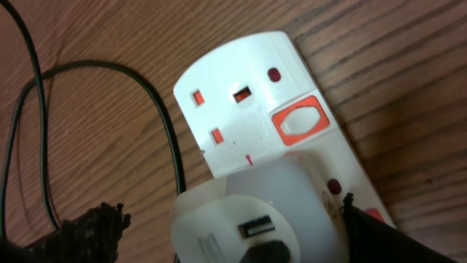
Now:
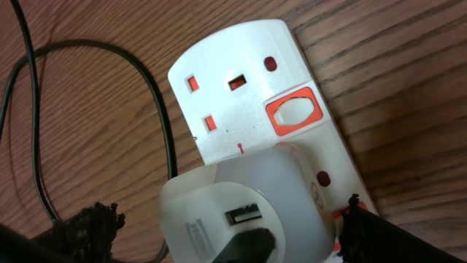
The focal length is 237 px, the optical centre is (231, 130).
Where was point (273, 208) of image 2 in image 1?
[286, 219]
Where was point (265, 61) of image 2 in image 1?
[269, 72]
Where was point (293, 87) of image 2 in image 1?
[298, 96]
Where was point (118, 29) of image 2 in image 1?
[122, 48]
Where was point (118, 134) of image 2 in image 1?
[125, 150]
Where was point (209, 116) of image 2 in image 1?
[216, 129]
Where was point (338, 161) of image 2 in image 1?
[347, 167]
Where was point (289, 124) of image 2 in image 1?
[296, 133]
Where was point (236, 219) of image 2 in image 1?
[249, 232]
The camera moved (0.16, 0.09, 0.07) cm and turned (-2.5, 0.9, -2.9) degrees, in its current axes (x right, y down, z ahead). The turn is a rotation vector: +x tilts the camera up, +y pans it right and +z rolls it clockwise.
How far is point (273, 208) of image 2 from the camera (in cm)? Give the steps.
Same point in image 1: (286, 219)
Lens distortion: small
Without the rotation = (286, 219) rotated by (2.5, -0.9, 2.9) degrees = (277, 210)
Disparity in x = 277 - 273 = 4 px, too small to triangulate
Estimated depth ≈ 7.5 cm
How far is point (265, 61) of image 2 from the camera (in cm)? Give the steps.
Same point in image 1: (269, 72)
Lens distortion: small
Without the rotation = (269, 72) rotated by (2.5, -0.9, 2.9) degrees = (269, 63)
Disparity in x = 269 - 265 = 4 px, too small to triangulate
Estimated depth ≈ 10.5 cm
